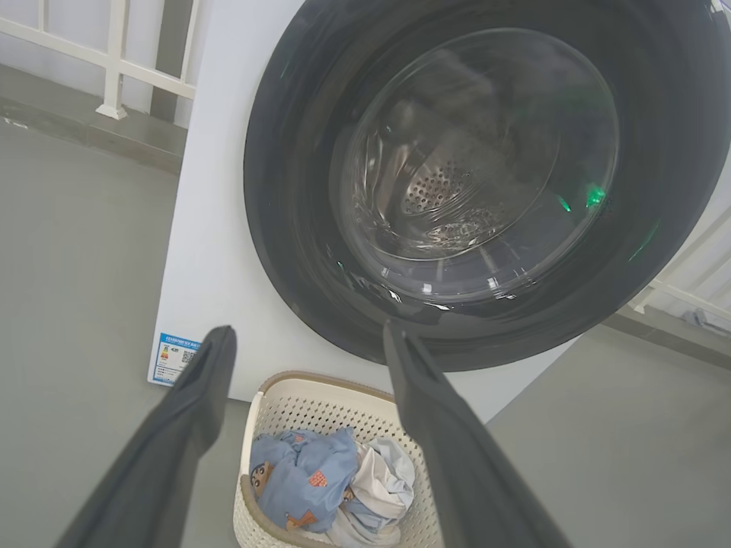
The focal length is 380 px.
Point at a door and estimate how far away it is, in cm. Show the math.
Pixel: (290, 191)
Edge pixels: (244, 186), (714, 186)
Span in the image = 714 - 244 = 470 px
True span ≈ 46.2 cm
Depth = focal length × true span / span in the image = 380 × 46.2 / 470 = 37.4 cm
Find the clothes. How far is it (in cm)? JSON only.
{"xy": [327, 483], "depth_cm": 44.8}
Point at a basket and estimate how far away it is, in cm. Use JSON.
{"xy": [320, 380], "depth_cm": 55.0}
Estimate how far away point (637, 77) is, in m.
0.326
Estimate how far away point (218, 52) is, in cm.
32.1
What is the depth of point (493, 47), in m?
0.334
